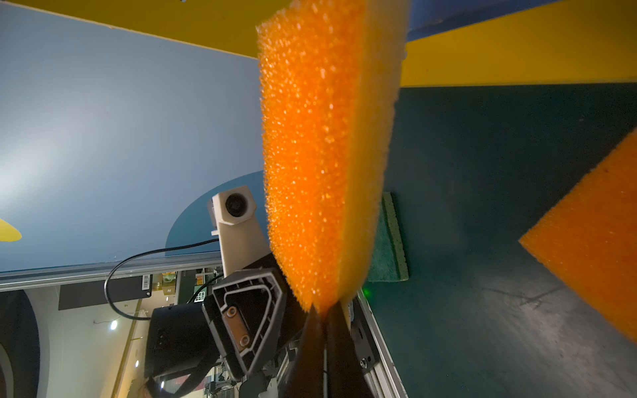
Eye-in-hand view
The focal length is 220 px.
Compare the depth of the spot at [299, 366] and the spot at [565, 157]; which is closer to the camera? the spot at [299, 366]
What is the distance between the camera and the spot at [110, 199] in mm? roughly 509 mm
How far does the spot at [420, 333] lie from the point of view of this shot in mm? roughly 282 mm
Judging from the image, how far is the spot at [565, 157] from the spot at [208, 72] in mm? roughly 499 mm
Camera distance of the spot at [397, 250] in mm? roughly 307 mm
Checking: how far is the spot at [456, 187] from the spot at [110, 199] in mm? roughly 681 mm
Judging from the image, how far is the spot at [397, 250] from the spot at [420, 333] in mm? roughly 97 mm
